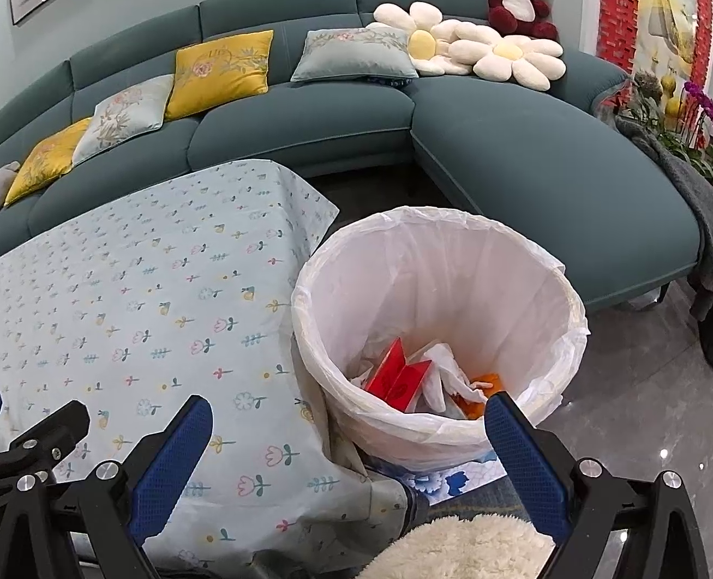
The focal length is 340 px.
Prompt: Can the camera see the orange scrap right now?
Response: yes

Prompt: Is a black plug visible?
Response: no

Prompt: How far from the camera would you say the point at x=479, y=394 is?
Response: That's 34.1 cm.

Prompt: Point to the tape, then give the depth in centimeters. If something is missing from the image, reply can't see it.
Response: can't see it

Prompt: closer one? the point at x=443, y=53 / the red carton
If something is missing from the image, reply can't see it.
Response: It's the red carton.

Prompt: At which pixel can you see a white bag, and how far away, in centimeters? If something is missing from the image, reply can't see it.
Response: x=434, y=276, 40.5 cm

